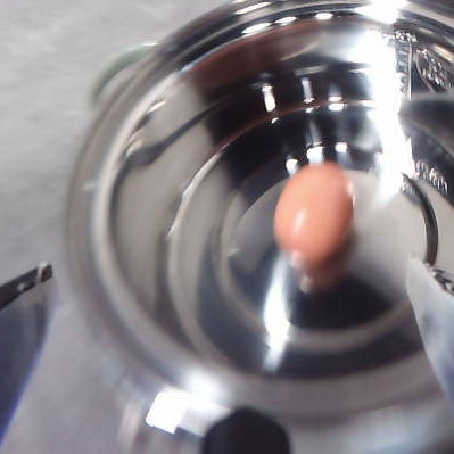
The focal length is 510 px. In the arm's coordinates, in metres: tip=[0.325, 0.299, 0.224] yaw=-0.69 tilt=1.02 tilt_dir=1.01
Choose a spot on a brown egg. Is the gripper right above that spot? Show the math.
Brown egg: pixel (313, 214)
Where the gripper would land: (310, 434)
Offset right in the image: about 0.017 m
Offset up in the image: about 0.089 m
Image right, in the arm's axes = (cos(yaw), sin(yaw)) = (cos(-0.69), sin(-0.69)) = (0.771, -0.637)
Image up, in the arm's axes = (-sin(yaw), cos(yaw)) = (0.637, 0.771)
Move = offset right * image right + offset up * image up = 0.017 * (0.771, -0.637) + 0.089 * (0.637, 0.771) = (0.070, 0.058) m
Target = tip + move = (0.325, 0.299) + (0.070, 0.058) = (0.395, 0.357) m
Distance to move = sqrt(0.070^2 + 0.058^2) = 0.091 m
Lined up (within 0.02 m)? 0.091 >= 0.02, so no
